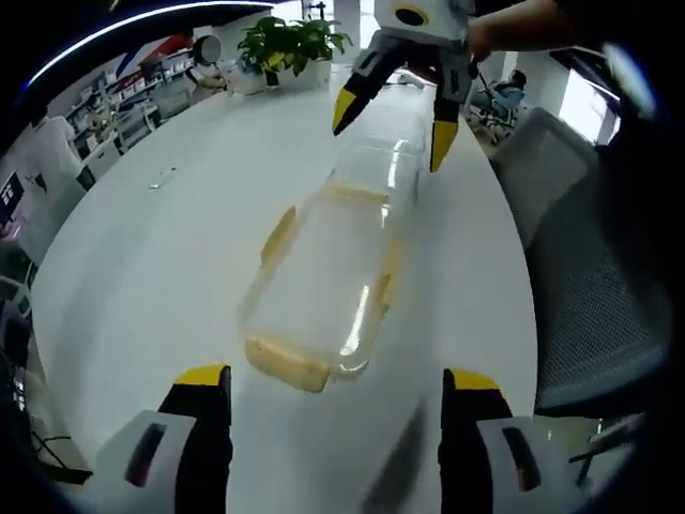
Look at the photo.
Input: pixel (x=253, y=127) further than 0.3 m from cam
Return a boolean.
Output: true
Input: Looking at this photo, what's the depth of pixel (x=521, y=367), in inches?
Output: 5.5 in
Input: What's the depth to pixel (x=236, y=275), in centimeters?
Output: 19.7 cm
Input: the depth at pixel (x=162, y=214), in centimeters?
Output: 25.5 cm
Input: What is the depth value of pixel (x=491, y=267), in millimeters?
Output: 200 mm
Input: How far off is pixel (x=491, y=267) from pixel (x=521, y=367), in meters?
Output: 0.109 m
